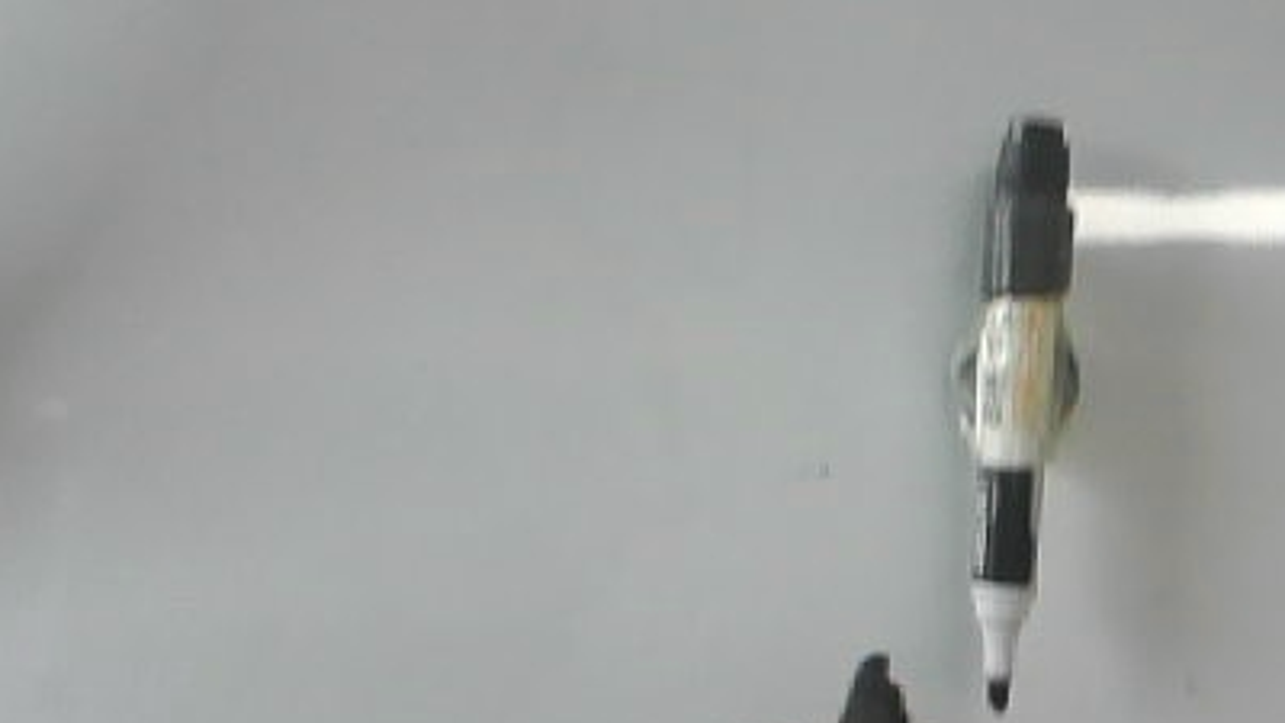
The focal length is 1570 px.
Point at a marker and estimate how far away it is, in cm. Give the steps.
Location: (1026, 261)
Edge pixels: (986, 674), (1049, 119)
Span in pixels = sqrt((1049 - 986)^2 + (674 - 119)^2) = 559 px
Actual span: about 13.1 cm
Depth = focal length * actual span / span in pixels = 1570 * 13.1 / 559 = 36.8 cm
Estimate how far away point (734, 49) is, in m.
0.372
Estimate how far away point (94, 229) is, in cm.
38.4
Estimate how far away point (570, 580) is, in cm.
38.7
